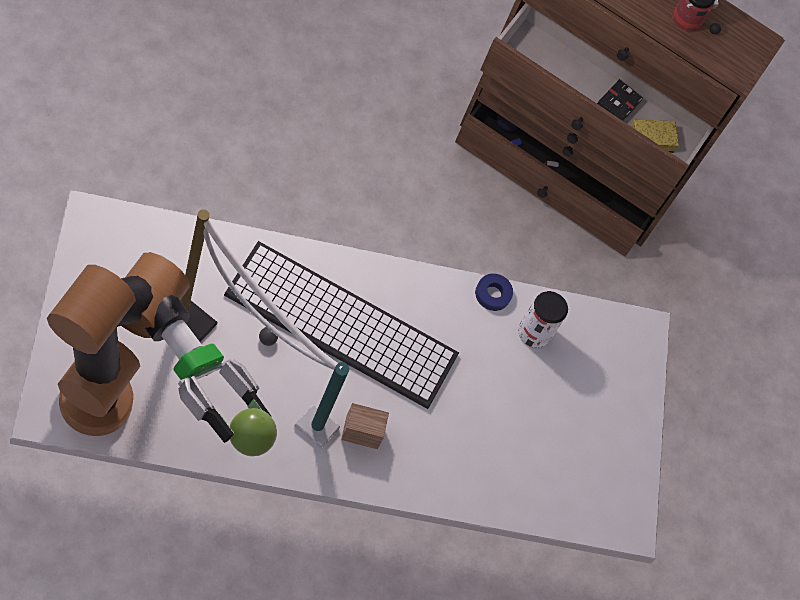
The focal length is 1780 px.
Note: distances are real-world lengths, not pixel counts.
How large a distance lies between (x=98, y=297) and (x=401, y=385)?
27.43 inches

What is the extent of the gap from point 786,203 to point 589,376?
5.000 feet

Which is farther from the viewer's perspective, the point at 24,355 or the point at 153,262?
the point at 24,355

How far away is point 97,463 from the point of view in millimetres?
4029

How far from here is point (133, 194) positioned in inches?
170.69

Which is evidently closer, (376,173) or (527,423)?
(527,423)

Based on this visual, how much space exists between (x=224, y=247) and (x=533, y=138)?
1.82 metres

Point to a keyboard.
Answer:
(347,325)

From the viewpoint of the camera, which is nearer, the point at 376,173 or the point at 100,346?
the point at 100,346

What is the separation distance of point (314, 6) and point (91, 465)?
1.40 metres

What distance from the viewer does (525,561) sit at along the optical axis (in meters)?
4.13

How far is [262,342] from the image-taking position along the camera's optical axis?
10.721ft

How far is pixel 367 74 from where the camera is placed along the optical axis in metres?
4.62

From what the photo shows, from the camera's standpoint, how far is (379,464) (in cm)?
323.2

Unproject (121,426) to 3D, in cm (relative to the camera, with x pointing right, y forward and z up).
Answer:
(-49.4, 316.0, -22.4)

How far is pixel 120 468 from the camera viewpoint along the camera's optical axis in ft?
13.24

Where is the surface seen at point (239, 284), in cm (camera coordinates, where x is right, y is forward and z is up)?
(-29.8, 331.0, 2.9)

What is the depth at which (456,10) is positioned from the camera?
476.0cm
